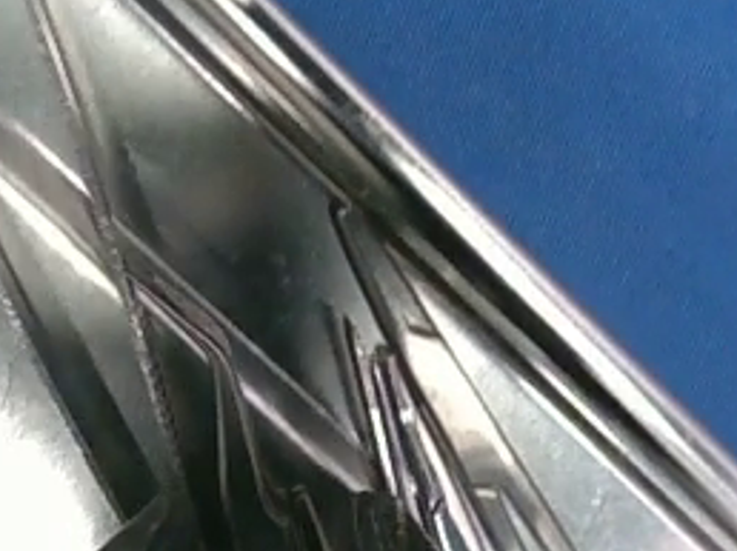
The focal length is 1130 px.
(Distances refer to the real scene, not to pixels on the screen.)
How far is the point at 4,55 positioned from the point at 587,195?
8.0cm

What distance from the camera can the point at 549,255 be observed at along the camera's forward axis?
0.158 meters

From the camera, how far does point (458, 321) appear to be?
156mm

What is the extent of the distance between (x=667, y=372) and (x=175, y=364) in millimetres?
70

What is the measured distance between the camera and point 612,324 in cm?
16.0

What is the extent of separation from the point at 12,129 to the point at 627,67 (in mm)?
83

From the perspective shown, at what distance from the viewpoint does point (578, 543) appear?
0.161 meters

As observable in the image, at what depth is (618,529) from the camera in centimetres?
16.1

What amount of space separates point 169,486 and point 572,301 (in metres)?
0.062

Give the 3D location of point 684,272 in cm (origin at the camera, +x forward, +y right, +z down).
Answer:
(16.0, 4.4, 0.0)

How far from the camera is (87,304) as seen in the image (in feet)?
0.500

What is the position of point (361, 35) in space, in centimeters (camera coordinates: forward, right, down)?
(15.3, -0.1, -3.1)

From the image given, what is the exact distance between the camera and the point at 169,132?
0.495 ft

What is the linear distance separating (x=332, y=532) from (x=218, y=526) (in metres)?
0.016

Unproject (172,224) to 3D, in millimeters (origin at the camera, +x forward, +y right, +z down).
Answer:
(152, -26, -7)

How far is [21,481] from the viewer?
0.155 m

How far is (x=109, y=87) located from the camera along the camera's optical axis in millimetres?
149
